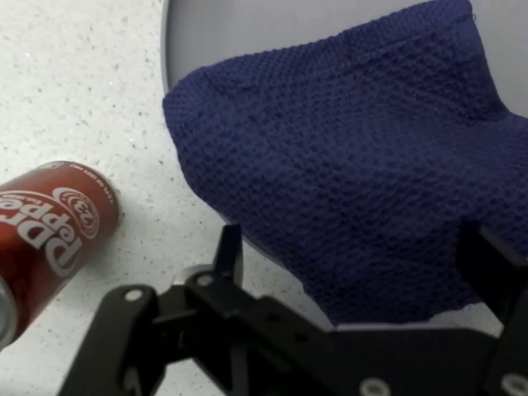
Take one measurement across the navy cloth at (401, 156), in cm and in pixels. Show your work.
True size: about 14.7 cm
Edge pixels: (363, 25), (446, 309)
Size in pixels = sqrt((446 - 363)^2 + (309 - 25)^2) = 296 px
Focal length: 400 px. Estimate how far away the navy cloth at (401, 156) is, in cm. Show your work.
Depth = focal length * true size / size in pixels = 400 * 14.7 / 296 = 19.9 cm
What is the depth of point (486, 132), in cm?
20.2
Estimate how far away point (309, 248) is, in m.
0.187
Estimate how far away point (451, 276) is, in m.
0.185
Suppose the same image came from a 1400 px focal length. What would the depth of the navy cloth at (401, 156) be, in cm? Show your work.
Depth = focal length * true size / size in pixels = 1400 * 14.7 / 296 = 69.5 cm
